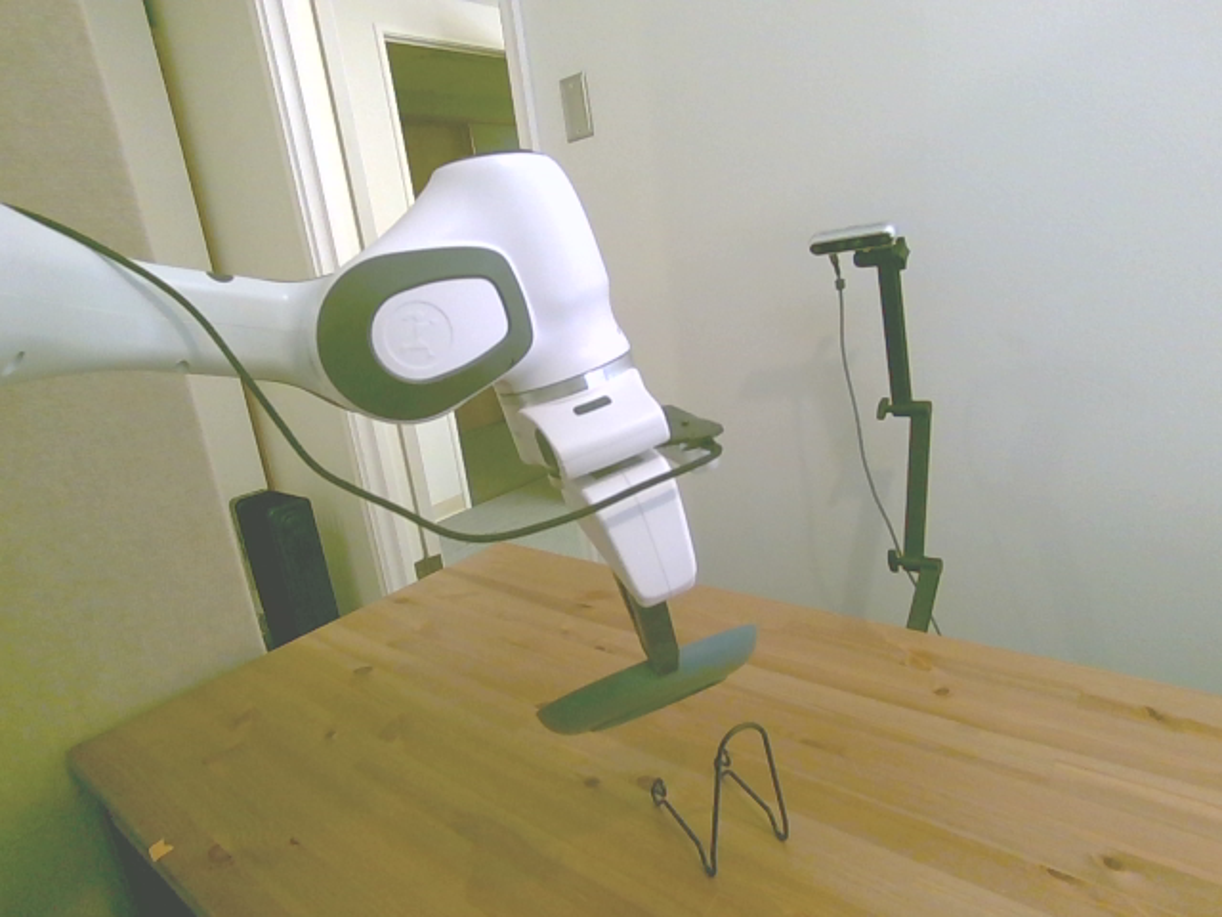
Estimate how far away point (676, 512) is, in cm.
40.0
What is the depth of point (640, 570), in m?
0.40
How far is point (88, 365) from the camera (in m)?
0.40
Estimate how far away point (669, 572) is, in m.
0.40
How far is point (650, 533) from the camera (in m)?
0.40
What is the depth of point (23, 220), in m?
0.35
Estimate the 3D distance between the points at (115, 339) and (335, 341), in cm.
13.6
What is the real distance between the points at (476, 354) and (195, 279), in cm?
18.5
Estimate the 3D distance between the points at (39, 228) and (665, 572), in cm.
35.2
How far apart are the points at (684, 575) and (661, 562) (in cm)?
1.6
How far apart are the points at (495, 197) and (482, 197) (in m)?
0.007
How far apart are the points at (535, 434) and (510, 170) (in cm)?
14.5
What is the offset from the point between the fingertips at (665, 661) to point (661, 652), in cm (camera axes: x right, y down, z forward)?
-0.4, -1.0, -1.3
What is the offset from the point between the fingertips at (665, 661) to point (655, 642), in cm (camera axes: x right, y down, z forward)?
-0.8, -1.8, -1.8
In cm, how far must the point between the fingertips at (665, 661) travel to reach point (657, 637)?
3.0
